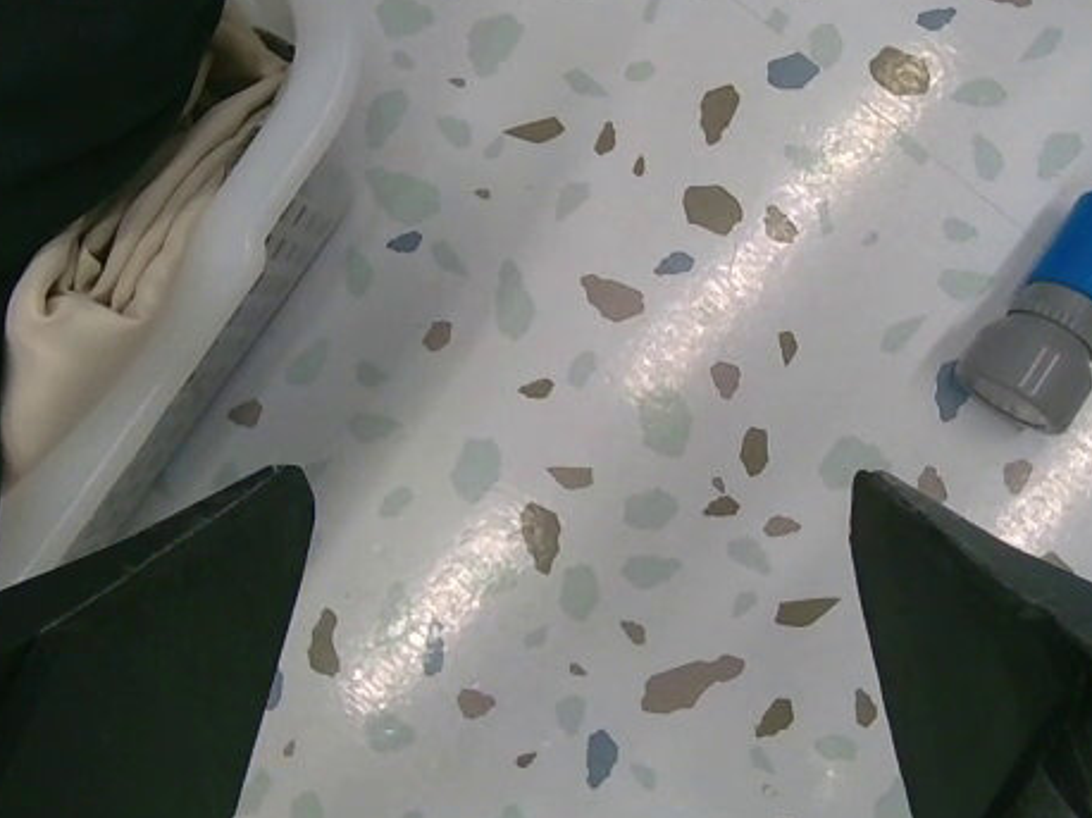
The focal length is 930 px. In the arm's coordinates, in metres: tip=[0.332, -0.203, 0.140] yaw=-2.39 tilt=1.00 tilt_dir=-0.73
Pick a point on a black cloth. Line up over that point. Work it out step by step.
Black cloth: at (48, 36)
Where the gripper would land: (655, 486)
Error right in the image ≈ -0.087 m
Error up in the image ≈ 0.073 m
Image right, in the arm's axes = (cos(yaw), sin(yaw)) = (cos(-2.39), sin(-2.39)) = (-0.731, -0.683)
Image up, in the arm's axes = (-sin(yaw), cos(yaw)) = (0.683, -0.731)
Move = error right * image right + error up * image up = -0.087 * (-0.731, -0.683) + 0.073 * (0.683, -0.731) = (0.113, 0.006) m
Target = tip + move = (0.332, -0.203) + (0.113, 0.006) = (0.445, -0.197) m
Distance to move = sqrt(0.113^2 + 0.006^2) = 0.113 m
Already lined up (within 0.02 m)? 0.113 >= 0.02, so no
